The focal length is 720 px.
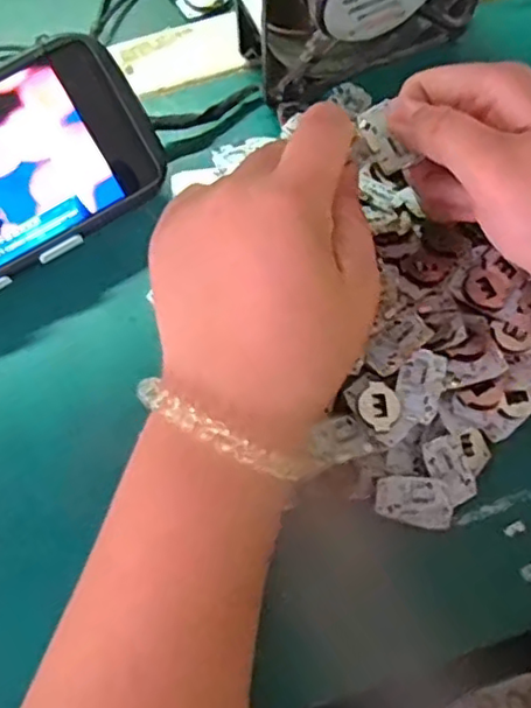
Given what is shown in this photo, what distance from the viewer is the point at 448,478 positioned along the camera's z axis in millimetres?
311

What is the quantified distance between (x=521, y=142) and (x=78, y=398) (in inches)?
8.50

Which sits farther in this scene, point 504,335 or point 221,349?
point 504,335

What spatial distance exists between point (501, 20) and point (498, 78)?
0.549ft

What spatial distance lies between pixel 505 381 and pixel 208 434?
0.14 m

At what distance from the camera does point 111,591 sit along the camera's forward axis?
24.7 centimetres

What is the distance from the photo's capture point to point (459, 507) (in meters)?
0.32

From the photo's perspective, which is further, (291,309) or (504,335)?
(504,335)

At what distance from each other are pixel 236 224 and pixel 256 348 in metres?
0.04

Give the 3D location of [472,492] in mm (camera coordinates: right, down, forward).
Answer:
(86, 58, 313)

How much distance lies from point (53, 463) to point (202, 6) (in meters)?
0.27

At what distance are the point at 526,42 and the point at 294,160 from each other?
0.818 ft

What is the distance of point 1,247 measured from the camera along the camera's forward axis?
32.4 cm

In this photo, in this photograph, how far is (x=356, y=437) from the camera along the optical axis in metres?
0.31

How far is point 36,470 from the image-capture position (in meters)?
0.33

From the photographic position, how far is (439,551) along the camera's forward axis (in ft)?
1.09

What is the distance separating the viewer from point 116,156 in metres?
0.33

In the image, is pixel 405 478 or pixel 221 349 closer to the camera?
pixel 221 349

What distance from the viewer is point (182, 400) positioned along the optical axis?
24.9 cm

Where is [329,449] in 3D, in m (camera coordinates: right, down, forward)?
(0.026, 0.039, 0.306)

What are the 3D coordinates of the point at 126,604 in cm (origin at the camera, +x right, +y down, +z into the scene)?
(-4.5, 8.1, 24.2)
